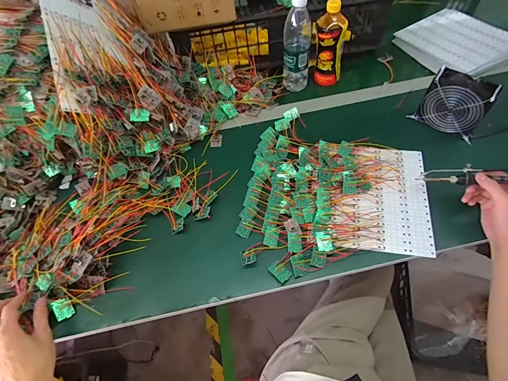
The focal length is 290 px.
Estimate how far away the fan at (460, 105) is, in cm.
61.2
